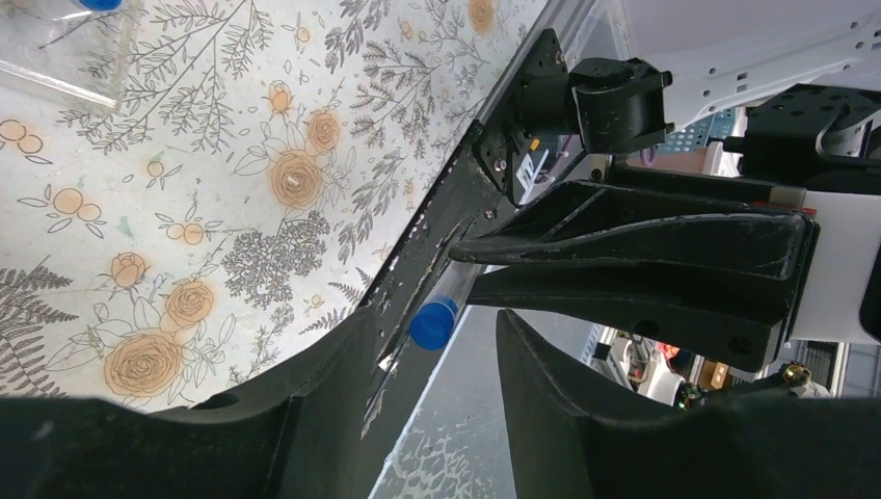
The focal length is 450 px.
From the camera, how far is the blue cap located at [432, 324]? Roughly 13.8 cm
